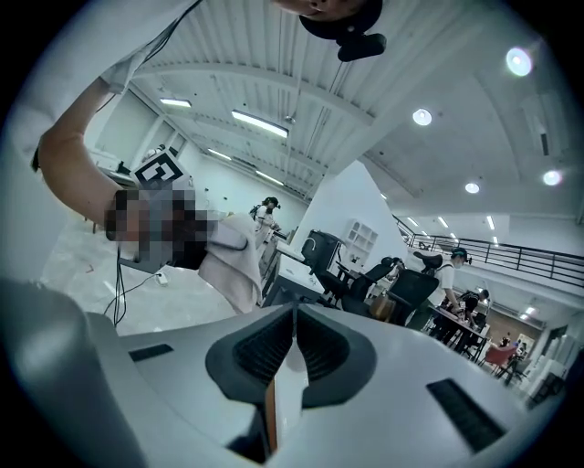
**In this picture, how far from the camera is the spot at pixel (349,190)?
(A) 8.88m (B) 5.87m (C) 2.57m (D) 3.89m**
(D) 3.89m

**In this picture, how far from the camera is the spot at pixel (269,296)?
(A) 1.08m (B) 1.90m (C) 5.91m (D) 3.36m**
(A) 1.08m

**In this picture, how far from the camera is the spot at pixel (271,170)?
(A) 5.30m (B) 8.92m**
(A) 5.30m

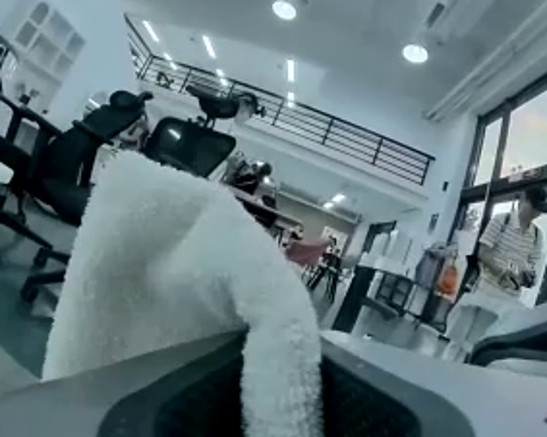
**In this picture, how far from the camera is the spot at pixel (316,211)?
(A) 7.64m (B) 3.42m (C) 11.42m (D) 5.12m**
(A) 7.64m

**In this picture, how far from the camera is the spot at pixel (252,352)?
(A) 0.08m (B) 0.04m**
(A) 0.08m

**In this picture, how far from the camera is the spot at pixel (12,101)?
(A) 1.27m (B) 2.79m**
(A) 1.27m

